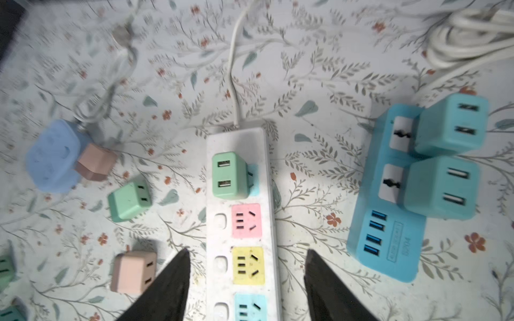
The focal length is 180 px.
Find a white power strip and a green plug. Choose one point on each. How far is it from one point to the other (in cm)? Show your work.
White power strip: at (236, 302), depth: about 18.5 cm
Green plug: at (229, 165), depth: about 17.1 cm
Gap across the image: about 13.3 cm
Depth gap = 18.5 - 17.1 = 1.4 cm
Straight-line distance = sqrt(gap across the image^2 + depth gap^2) = sqrt(13.3^2 + 1.4^2) = 13.4 cm
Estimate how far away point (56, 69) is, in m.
0.388
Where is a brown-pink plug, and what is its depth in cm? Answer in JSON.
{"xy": [97, 159], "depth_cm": 27.5}
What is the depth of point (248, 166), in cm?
21.4
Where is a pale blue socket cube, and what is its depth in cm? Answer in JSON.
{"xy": [452, 126], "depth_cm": 13.7}
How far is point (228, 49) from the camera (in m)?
0.295
